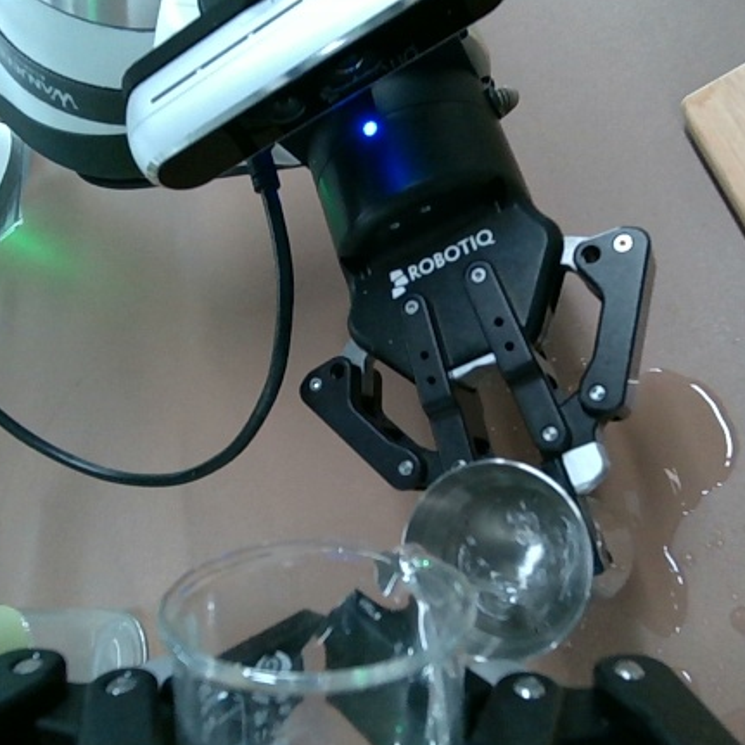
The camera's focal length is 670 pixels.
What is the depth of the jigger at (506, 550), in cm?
16.8
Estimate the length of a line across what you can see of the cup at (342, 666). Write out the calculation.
True size ≈ 4.6 cm
Endpoints: (174, 668), (462, 665)
Apparent size = √((462 − 174)² + (668 − 665)²) = 288 px
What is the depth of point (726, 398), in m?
0.305
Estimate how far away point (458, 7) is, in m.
0.162
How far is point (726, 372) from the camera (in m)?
0.308
